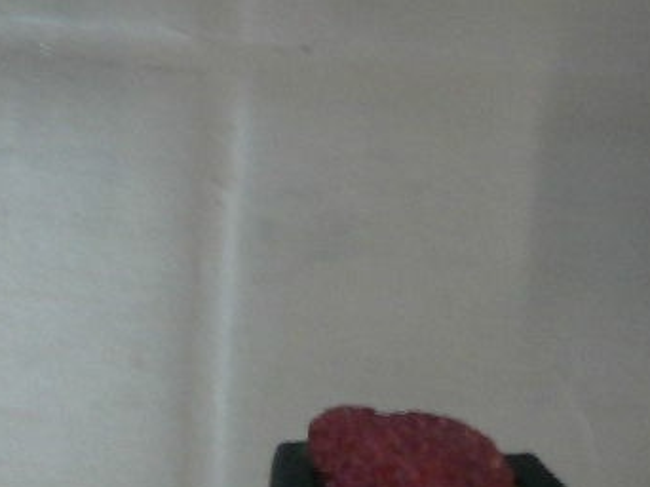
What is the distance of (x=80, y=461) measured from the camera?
267 mm

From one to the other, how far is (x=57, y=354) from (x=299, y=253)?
0.251 feet

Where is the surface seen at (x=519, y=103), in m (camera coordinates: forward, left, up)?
(0.242, -0.054, 0.039)

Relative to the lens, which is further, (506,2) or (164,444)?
(164,444)

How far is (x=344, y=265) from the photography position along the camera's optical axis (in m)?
0.25

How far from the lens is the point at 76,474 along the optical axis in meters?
0.27

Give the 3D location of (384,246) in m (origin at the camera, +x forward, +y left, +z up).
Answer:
(0.251, -0.017, -0.001)

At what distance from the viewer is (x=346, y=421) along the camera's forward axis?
0.484 ft

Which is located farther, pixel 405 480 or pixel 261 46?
pixel 261 46

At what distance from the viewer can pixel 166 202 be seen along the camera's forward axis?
9.89 inches

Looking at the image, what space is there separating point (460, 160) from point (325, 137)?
3.9cm

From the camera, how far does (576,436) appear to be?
260 millimetres

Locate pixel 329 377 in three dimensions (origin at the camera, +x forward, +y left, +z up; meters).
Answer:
(0.259, -0.001, -0.039)

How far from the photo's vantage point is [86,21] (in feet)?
0.79

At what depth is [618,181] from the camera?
0.803 feet

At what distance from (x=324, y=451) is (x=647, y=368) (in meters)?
0.15

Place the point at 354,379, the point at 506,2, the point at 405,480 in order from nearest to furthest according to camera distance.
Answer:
1. the point at 405,480
2. the point at 506,2
3. the point at 354,379

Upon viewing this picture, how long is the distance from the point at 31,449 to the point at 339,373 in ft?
0.31

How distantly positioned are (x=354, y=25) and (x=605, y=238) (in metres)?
0.09

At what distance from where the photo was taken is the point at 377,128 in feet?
0.80

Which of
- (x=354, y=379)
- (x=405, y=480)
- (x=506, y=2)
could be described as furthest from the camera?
(x=354, y=379)

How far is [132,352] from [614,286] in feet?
0.46

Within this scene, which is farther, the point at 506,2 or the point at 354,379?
the point at 354,379
